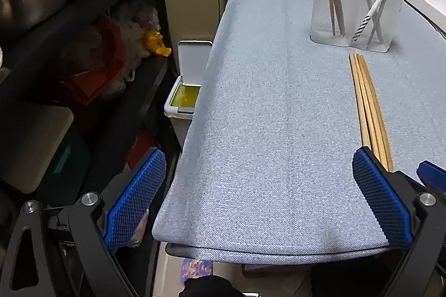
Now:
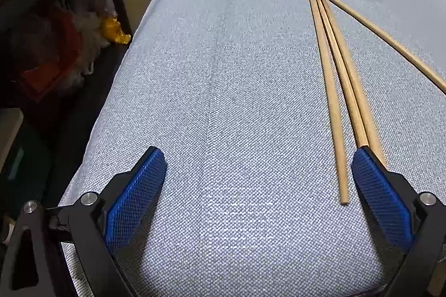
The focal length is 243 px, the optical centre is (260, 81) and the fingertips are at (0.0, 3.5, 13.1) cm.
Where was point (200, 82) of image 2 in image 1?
[279, 121]
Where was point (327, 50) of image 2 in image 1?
[362, 105]
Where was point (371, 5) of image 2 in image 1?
[394, 62]
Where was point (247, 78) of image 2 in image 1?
[309, 122]
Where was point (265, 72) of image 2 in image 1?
[320, 118]
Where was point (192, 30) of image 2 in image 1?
[265, 78]
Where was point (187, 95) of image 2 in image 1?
[272, 130]
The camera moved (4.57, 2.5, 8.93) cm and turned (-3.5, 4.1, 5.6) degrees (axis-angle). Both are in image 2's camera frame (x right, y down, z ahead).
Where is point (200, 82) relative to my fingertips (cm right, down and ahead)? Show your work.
Match in image 1: (279, 121)
Lens distortion: small
With the camera's turn undone = (279, 121) rotated by (3.5, -4.1, -5.6) degrees = (265, 105)
Shift in x = 265 - 200 = 65 px
Pixels from centre = 265 - 260 = 5 px
Depth = (focal length * move right - pixels from centre * move ahead) / shift = (243 * 4.57 - 5 * 8.93) / 65 = (1110.51 - 44.65) / 65 = 1065.86 / 65 = 16.4 cm
Right of the camera = (x - centre x) * depth / focal length = (200 - 260) * 16.4 / 243 = -4.0 cm
Down from the camera = (y - centre y) * depth / focal length = (82 - 81) * 16.4 / 243 = 0.1 cm
Offset = (right, down, depth) - fingertips = (-4.0, 0.1, 16.4) - (0.0, 3.5, 13.1) = (-4.0, -3.4, 3.3) cm
Between the fingers? no
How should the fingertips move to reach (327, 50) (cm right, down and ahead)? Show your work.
Match in image 1: (362, 105)
Lens distortion: too large to triangulate
Depth: about 18.9 cm
Right of the camera: about 5.4 cm
Down from the camera: about -2.5 cm
Offset = (right, down, depth) - fingertips = (5.4, -2.5, 18.9) - (0.0, 3.5, 13.1) = (5.4, -6.0, 5.8) cm
Between the fingers? no
